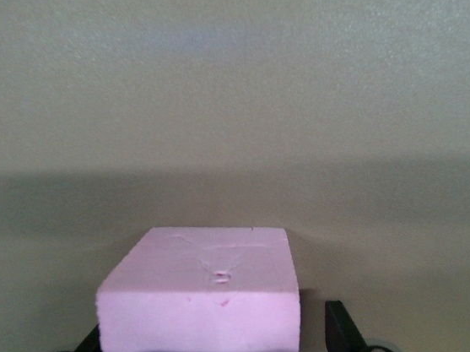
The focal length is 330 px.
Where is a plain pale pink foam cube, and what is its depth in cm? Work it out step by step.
Position in the image: (201, 311)
Opposite edges: (96, 307), (299, 307)
Span in pixels = 299 - 96 = 203 px
True span ≈ 6.3 cm
Distance = focal length * true span / span in pixels = 330 * 6.3 / 203 = 10.2 cm
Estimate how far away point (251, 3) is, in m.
0.136
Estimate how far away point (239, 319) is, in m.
0.101
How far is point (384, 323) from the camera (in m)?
0.168
